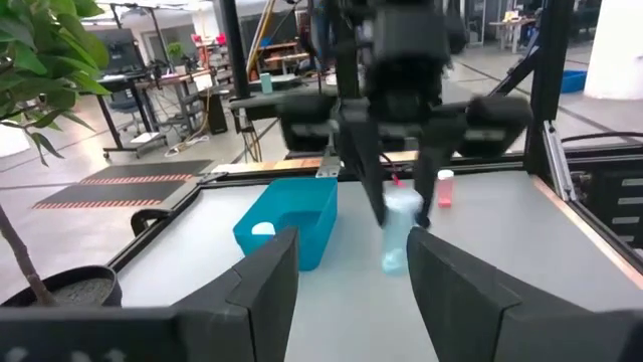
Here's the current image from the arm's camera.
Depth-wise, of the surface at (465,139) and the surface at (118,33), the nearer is the surface at (465,139).
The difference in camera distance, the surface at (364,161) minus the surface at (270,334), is 162mm.
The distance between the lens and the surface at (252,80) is 1074mm.
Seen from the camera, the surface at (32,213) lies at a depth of 2924mm.
